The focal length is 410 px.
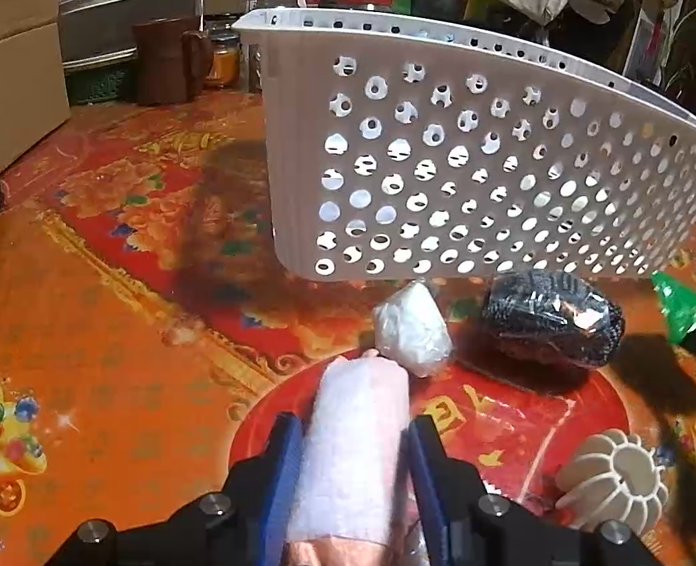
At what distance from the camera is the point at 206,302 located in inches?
7.65

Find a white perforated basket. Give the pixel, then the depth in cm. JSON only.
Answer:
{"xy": [486, 176], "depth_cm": 15.9}

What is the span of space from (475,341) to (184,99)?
1.469ft

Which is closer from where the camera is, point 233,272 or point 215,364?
point 215,364

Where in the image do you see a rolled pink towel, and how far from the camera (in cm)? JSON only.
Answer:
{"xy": [347, 465], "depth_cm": 10.5}

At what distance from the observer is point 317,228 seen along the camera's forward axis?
17.2 centimetres

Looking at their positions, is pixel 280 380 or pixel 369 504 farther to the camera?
pixel 280 380

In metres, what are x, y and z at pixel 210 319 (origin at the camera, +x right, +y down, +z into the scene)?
(-0.064, 0.016, 0.186)

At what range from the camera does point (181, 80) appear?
17.03 inches

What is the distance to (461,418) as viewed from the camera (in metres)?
0.16

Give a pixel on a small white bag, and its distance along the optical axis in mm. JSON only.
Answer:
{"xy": [411, 331], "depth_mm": 158}

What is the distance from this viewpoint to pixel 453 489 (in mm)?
81

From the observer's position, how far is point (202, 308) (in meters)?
0.19

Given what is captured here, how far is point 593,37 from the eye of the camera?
844 mm

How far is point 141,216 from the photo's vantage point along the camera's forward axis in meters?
0.25

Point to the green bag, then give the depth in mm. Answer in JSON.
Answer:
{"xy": [680, 310], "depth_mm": 219}

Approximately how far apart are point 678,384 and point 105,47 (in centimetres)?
70.4

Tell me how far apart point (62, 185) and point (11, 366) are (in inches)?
7.73

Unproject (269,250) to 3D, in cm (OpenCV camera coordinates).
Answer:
(-4.4, -1.9, 23.0)

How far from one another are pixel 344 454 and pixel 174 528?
5.5 centimetres

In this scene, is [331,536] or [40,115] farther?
[40,115]
